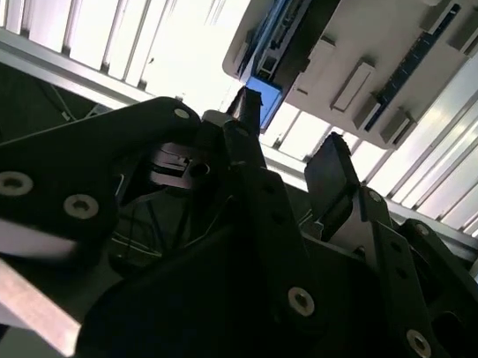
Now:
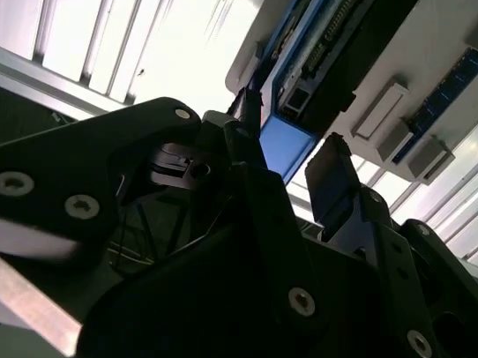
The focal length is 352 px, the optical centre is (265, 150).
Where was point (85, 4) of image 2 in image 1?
[105, 5]
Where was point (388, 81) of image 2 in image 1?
[358, 62]
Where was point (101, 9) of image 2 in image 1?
[118, 8]
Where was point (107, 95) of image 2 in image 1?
[123, 81]
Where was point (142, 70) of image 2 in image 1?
[152, 59]
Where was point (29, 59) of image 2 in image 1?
[59, 52]
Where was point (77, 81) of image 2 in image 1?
[98, 69]
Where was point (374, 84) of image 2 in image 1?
[346, 63]
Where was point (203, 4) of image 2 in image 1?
[201, 2]
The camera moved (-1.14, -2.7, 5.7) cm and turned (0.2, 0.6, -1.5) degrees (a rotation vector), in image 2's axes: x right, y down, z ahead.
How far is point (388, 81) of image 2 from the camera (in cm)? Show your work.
In image 1: (358, 62)
Lens distortion: small
Without the rotation = (358, 62) rotated by (-0.2, -0.6, 1.5) degrees = (356, 66)
Parallax in x = 356 − 388 = -32 px
Pixels from centre = 356 − 265 = 91 px
Depth = (focal length × move right − pixels from centre × move ahead) ÷ parallax = (352 × (-1.14) − 91 × 5.7) ÷ (-32) = (-401.28 − 518.7) ÷ (-32) = -919.98 ÷ (-32) = 28.7 cm
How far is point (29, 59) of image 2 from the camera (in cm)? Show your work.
In image 1: (59, 52)
Lens distortion: small
Without the rotation = (59, 52) rotated by (-0.2, -0.6, 1.5) degrees = (57, 47)
Parallax in x = 57 − 29 = 28 px
Pixels from centre = 57 − 265 = -208 px
Depth = (focal length × move right − pixels from centre × move ahead) ÷ parallax = (352 × (-1.14) − (-208) × 5.7) ÷ 28 = (-401.28 − (-1185.6)) ÷ 28 = 784.32 ÷ 28 = 28.0 cm
